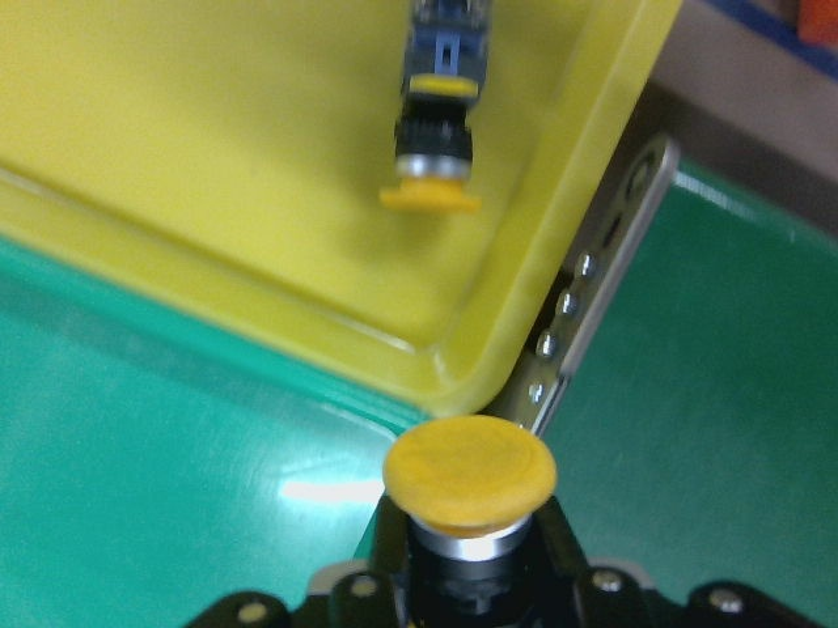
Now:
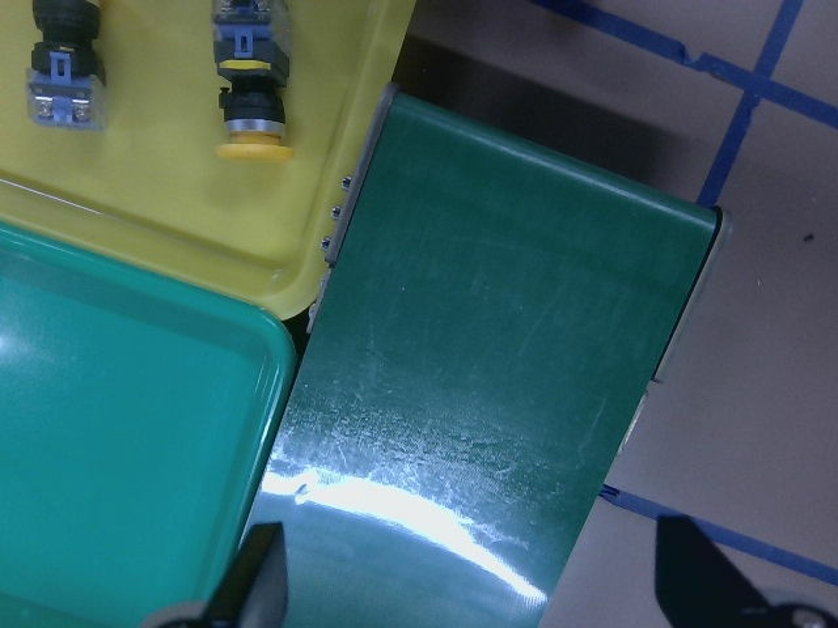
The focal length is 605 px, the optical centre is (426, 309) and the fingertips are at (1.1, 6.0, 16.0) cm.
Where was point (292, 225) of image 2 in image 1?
[446, 291]
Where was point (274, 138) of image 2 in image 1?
[458, 182]
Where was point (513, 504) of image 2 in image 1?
out of view
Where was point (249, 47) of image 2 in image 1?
[453, 61]
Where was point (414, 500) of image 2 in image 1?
out of view
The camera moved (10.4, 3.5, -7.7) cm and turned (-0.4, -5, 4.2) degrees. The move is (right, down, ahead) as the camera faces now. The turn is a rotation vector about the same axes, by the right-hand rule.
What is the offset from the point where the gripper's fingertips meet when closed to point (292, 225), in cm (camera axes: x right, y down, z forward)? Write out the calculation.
Same point in image 1: (446, 291)
Lens distortion: small
Without the rotation = (446, 291) rotated by (0.4, 5, -4.2) degrees = (498, 283)
Disparity in x = 498 − 292 = 206 px
Pixels from centre = 498 − 426 = 72 px
Depth = (focal length × move right − pixels from centre × move ahead) / disparity = (605 × 10.4 − 72 × (-7.7)) / 206 = (6292 − (-554.4)) / 206 = 6846.4 / 206 = 33.2 cm
Right of the camera = (x − centre x) × depth / focal length = (292 − 426) × 33.2 / 605 = -7.4 cm
Down from the camera = (y − centre y) × depth / focal length = (225 − 309) × 33.2 / 605 = -4.6 cm
Offset = (right, down, depth) − fingertips = (-7.4, -4.6, 33.2) − (1.1, 6.0, 16.0) = (-8.5, -10.6, 17.2) cm
Between the fingers? no
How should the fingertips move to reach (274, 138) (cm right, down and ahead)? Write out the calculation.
Same point in image 1: (458, 182)
Lens distortion: small
Without the rotation = (458, 182) rotated by (0.4, 5, -4.2) degrees = (502, 173)
Disparity in x = 502 − 274 = 228 px
Pixels from centre = 502 − 426 = 76 px
Depth = (focal length × move right − pixels from centre × move ahead) / disparity = (605 × 10.4 − 76 × (-7.7)) / 228 = (6292 − (-585.2)) / 228 = 6877.2 / 228 = 30.2 cm
Right of the camera = (x − centre x) × depth / focal length = (274 − 426) × 30.2 / 605 = -7.6 cm
Down from the camera = (y − centre y) × depth / focal length = (138 − 309) × 30.2 / 605 = -8.5 cm
Offset = (right, down, depth) − fingertips = (-7.6, -8.5, 30.2) − (1.1, 6.0, 16.0) = (-8.7, -14.5, 14.2) cm
Between the fingers? no
